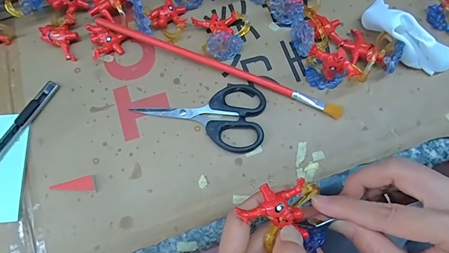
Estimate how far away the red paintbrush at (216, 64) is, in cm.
29.7
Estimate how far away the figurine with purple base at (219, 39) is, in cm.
30.1
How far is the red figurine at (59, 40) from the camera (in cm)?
30.9
